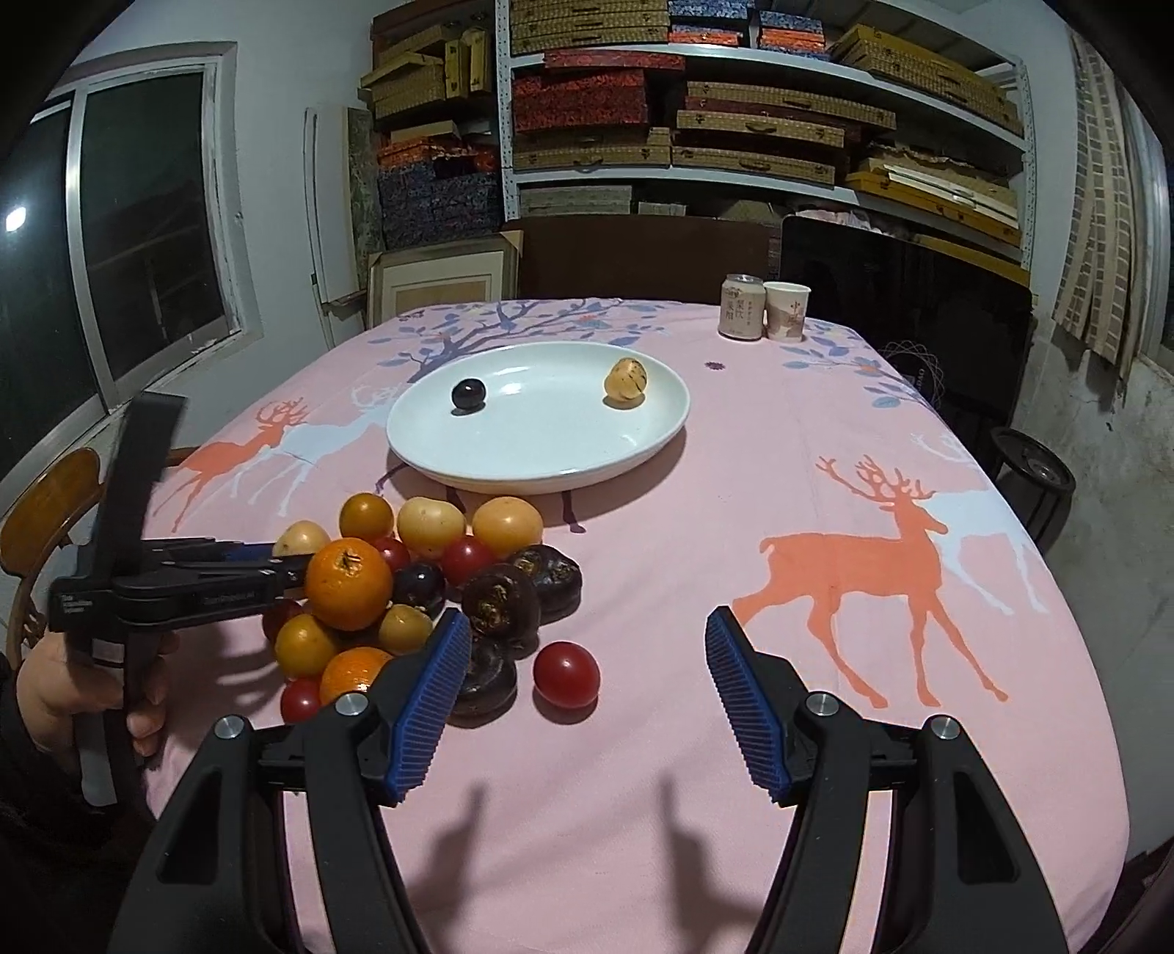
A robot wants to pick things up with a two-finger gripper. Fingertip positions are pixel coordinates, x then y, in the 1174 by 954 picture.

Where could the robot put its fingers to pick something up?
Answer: [[561, 737], [574, 638]]

